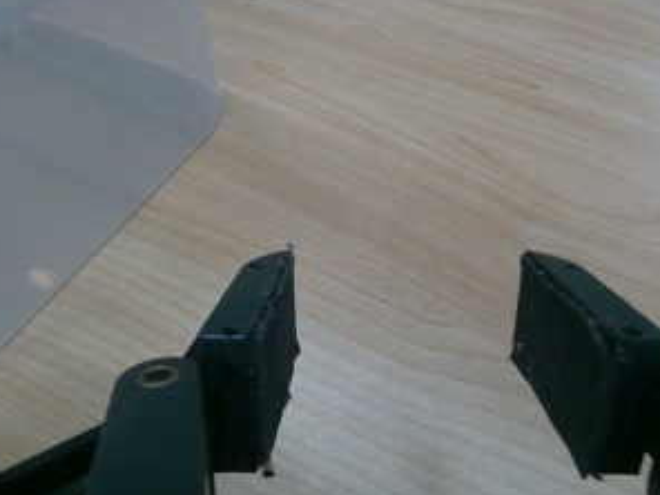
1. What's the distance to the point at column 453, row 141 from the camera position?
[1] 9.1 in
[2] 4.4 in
[1]
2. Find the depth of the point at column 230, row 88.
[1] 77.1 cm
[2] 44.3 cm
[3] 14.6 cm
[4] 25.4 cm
[4]
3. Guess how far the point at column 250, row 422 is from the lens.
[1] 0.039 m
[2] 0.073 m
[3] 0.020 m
[2]
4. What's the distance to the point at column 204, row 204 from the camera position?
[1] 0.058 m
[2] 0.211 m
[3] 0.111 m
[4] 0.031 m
[2]
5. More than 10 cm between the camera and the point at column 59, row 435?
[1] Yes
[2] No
[1]
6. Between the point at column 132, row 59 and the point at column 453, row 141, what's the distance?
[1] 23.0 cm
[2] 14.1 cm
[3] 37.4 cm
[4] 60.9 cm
[2]
